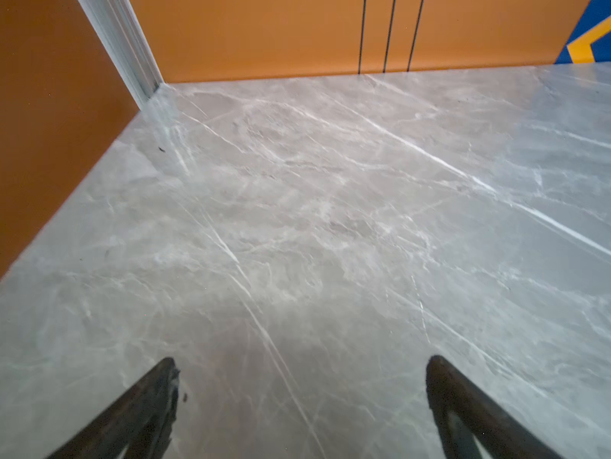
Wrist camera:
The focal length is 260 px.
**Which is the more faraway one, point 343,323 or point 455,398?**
Point 343,323 is the more distant one.

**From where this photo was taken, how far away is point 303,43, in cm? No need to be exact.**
It's about 37 centimetres away.

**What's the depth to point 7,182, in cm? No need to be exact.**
It's roughly 24 centimetres from the lens.

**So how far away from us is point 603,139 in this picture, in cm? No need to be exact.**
Somewhere near 24 centimetres.

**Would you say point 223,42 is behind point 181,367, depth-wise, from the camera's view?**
yes

